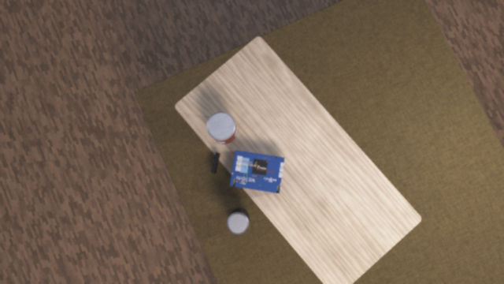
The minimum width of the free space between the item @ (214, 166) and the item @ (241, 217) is 4 in.
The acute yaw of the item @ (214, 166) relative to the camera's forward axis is 14 deg.
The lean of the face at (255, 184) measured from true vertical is 90 deg.
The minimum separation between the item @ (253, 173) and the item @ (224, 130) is 1 in.
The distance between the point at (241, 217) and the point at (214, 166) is 7 in.
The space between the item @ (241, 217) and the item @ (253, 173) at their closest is 2 in.
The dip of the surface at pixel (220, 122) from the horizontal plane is 0 deg.
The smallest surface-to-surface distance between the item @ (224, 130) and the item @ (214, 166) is 1 in.
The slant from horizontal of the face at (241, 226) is 1 deg.
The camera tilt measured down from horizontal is 84 deg.
